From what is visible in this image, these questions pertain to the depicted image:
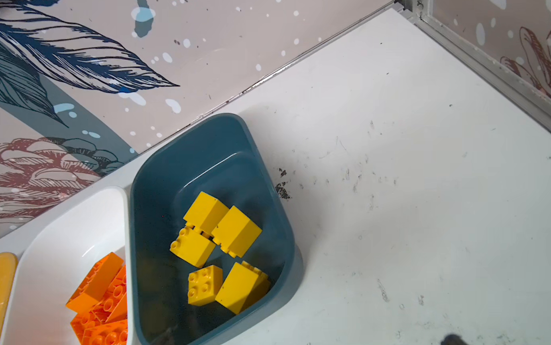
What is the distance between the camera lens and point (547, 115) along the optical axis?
0.275 meters

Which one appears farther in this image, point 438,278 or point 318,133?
point 318,133

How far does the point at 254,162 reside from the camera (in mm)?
379

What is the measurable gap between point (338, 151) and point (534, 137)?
0.204m

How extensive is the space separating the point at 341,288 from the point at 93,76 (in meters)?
0.467

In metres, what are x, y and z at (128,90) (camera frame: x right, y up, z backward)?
(-0.235, 0.123, -0.485)

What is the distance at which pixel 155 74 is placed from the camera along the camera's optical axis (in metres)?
0.478

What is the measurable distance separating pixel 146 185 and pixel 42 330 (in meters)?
0.196

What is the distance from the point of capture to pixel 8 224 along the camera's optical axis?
1.933 ft

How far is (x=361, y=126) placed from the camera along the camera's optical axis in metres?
0.344

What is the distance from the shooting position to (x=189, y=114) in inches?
20.84

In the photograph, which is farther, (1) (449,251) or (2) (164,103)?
(2) (164,103)

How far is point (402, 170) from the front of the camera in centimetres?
28.8

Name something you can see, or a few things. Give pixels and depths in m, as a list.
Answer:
- teal tub [211,141]: 0.385 m

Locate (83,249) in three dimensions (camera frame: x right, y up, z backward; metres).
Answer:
(-0.273, -0.107, -0.419)

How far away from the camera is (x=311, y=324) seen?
9.70 inches

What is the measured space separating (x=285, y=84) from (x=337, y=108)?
11.4 centimetres

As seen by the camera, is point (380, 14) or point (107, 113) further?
point (107, 113)
